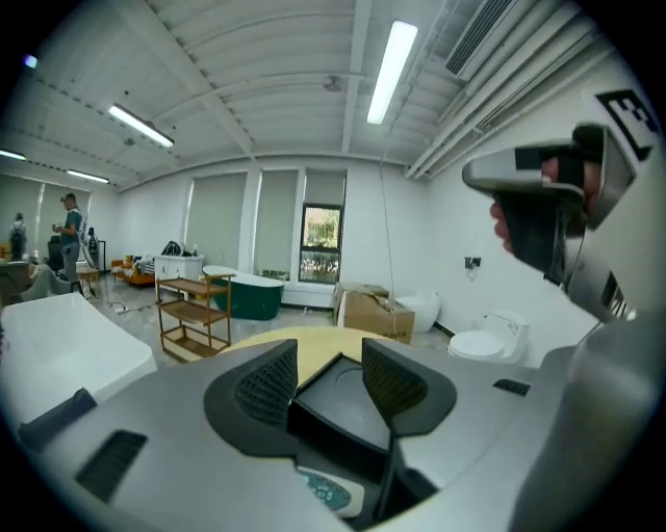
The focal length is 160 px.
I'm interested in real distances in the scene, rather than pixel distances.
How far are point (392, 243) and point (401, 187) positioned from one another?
3.830ft

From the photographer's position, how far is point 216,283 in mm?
2030

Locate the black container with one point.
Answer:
(343, 406)

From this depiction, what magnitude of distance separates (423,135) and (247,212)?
3.572 m

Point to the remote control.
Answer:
(325, 489)

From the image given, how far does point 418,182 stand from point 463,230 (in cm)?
149.9

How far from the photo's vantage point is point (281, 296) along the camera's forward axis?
2.465 m

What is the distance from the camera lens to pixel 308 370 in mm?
347

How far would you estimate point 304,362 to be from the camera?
37.7 cm

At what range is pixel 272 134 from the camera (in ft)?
7.439

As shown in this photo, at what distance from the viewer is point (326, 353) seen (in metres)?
0.419

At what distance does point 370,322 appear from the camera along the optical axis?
157.2 centimetres

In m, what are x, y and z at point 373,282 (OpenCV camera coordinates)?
(0.770, 0.340, 2.878)

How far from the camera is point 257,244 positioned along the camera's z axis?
10.179 ft

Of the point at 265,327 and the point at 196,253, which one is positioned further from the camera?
the point at 196,253

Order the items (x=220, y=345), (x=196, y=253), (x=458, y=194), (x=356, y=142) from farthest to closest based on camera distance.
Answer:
(x=196, y=253) > (x=356, y=142) > (x=458, y=194) > (x=220, y=345)

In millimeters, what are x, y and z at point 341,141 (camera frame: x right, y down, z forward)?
(183, -2268, 2476)

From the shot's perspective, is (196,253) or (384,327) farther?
(196,253)

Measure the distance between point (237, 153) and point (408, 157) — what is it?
3390 millimetres
